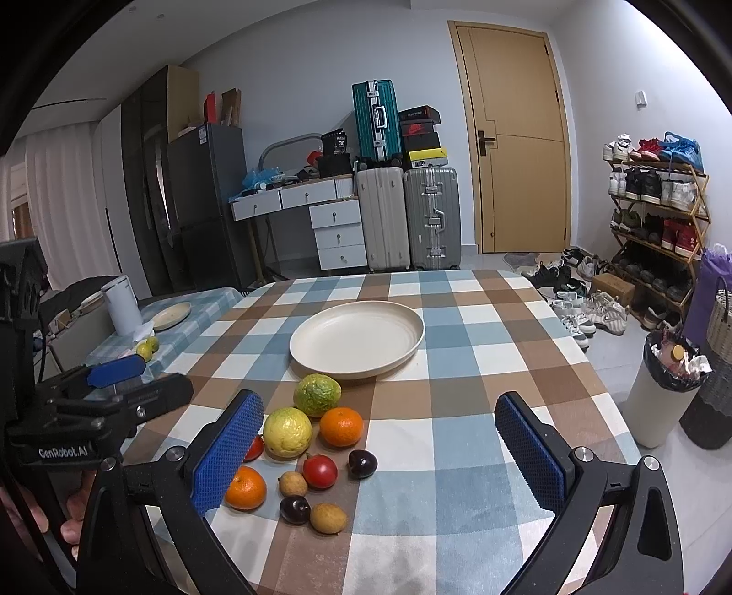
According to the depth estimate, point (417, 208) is 195 centimetres from the camera.
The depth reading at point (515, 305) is 50 centimetres.
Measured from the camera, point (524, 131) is 217 centimetres away.
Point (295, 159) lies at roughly 238 centimetres from the camera.
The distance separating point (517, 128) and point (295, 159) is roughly 229 centimetres.
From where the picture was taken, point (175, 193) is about 197 centimetres away.
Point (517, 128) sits 217 centimetres from the camera.
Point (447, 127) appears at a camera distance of 225 centimetres.
